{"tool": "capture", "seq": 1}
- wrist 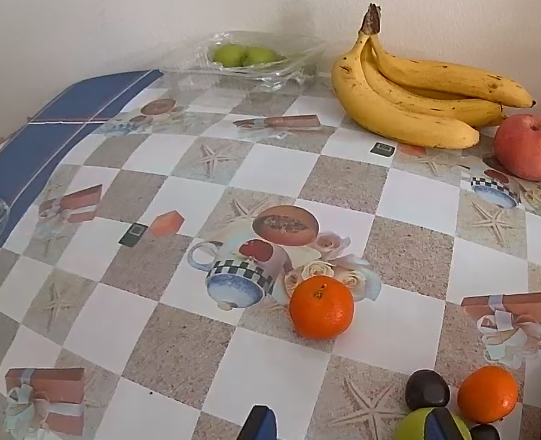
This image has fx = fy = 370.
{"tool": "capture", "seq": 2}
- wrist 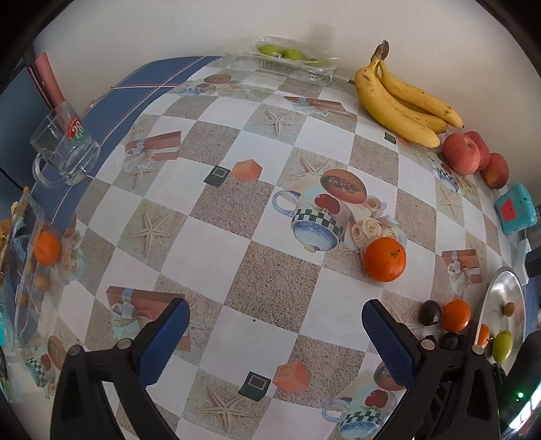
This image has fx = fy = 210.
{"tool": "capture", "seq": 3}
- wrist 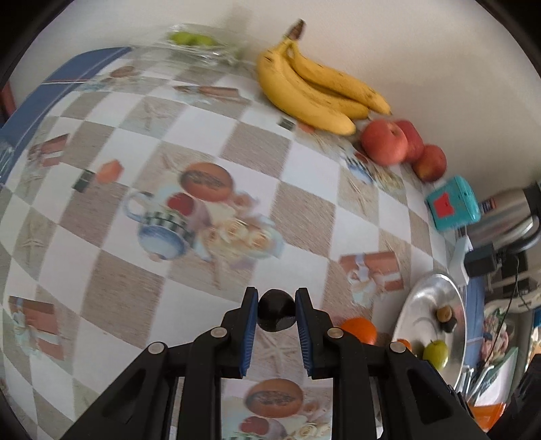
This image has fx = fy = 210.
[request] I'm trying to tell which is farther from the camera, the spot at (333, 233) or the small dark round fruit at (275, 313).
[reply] the spot at (333, 233)
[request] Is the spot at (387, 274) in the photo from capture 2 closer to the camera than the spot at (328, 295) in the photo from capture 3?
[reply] yep
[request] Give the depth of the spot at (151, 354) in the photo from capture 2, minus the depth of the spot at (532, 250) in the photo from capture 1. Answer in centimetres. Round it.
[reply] -19 cm
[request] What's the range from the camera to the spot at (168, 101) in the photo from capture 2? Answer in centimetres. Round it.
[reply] 24 cm
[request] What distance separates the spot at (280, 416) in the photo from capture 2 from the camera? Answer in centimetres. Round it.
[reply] 13 cm
